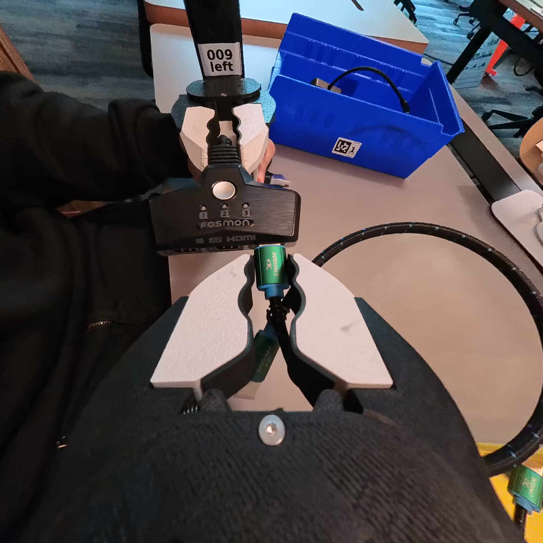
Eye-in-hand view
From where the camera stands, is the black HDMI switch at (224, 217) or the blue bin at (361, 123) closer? The black HDMI switch.
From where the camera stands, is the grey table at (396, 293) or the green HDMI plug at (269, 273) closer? The green HDMI plug.
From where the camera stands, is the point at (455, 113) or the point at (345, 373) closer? The point at (345, 373).
